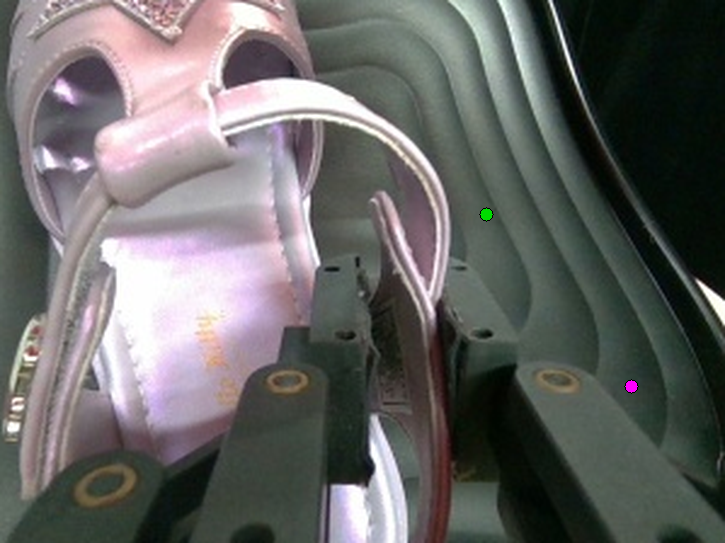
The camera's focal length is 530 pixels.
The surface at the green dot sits 18.6 cm from the camera.
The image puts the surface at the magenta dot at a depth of 17.7 cm.
